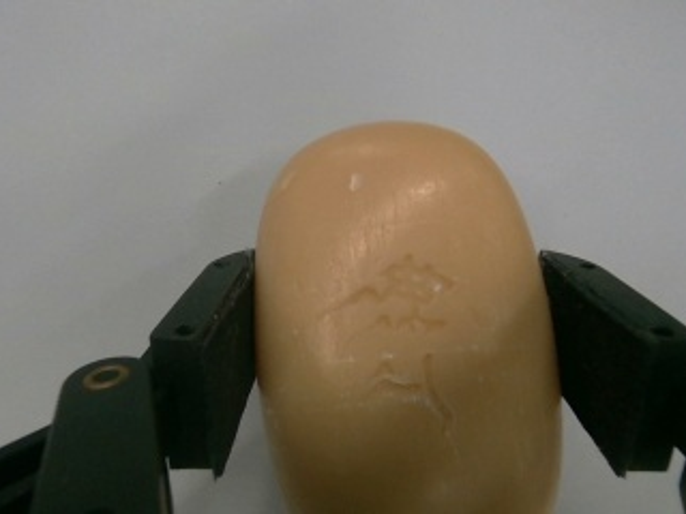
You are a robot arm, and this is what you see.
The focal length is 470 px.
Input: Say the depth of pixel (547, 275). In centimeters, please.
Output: It's about 9 centimeters away.
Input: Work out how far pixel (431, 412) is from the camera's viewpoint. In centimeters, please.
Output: About 7 centimeters from the camera.
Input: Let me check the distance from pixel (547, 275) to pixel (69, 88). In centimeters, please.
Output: ~15 centimeters
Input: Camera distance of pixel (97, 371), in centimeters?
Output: The camera is 7 centimeters from pixel (97, 371).
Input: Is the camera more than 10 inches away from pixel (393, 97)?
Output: no
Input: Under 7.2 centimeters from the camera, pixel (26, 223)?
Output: no
